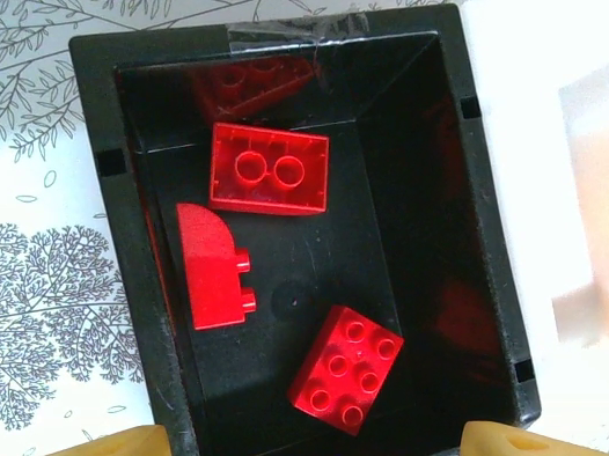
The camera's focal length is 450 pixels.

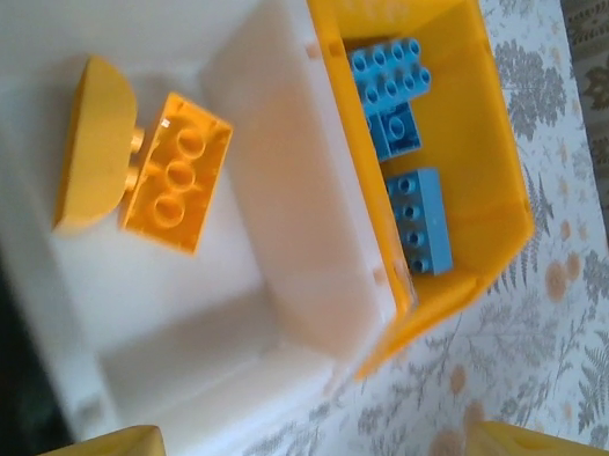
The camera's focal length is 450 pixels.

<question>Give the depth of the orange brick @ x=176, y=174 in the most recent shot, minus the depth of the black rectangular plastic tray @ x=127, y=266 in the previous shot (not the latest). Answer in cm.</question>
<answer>6.9</answer>
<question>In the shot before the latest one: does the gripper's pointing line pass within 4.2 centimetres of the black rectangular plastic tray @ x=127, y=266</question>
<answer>no</answer>
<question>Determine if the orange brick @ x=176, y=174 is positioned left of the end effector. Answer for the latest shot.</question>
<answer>yes</answer>
